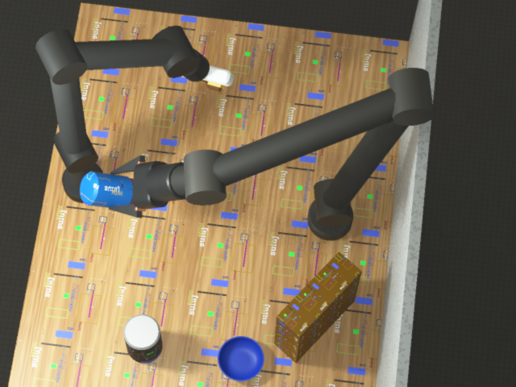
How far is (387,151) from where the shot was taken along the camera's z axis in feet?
9.349

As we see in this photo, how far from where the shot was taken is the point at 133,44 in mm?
2797

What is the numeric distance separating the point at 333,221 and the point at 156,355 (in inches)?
17.97

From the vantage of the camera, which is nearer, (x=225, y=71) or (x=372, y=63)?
(x=225, y=71)

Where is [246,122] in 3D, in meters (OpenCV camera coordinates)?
(-0.026, -0.155, 3.325)

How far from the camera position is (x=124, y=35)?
3399mm

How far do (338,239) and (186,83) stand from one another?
49.2 cm

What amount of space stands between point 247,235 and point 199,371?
312mm

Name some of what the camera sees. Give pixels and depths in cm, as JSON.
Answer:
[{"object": "bowl", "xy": [240, 358], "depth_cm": 312.6}, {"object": "box", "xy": [317, 307], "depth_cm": 296.7}]

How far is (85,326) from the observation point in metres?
3.151

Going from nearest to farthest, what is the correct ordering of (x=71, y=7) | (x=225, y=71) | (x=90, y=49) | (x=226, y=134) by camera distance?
(x=90, y=49)
(x=225, y=71)
(x=226, y=134)
(x=71, y=7)

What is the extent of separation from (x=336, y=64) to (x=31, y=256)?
1.057m

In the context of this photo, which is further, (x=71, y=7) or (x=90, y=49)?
(x=71, y=7)

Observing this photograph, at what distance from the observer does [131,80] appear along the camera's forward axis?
3.359 m

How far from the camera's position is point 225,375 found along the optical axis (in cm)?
309.1

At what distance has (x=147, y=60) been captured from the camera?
281.7cm

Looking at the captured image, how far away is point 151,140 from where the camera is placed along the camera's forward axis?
3.306 meters

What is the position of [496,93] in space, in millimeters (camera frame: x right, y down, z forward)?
(651, -274, 4145)
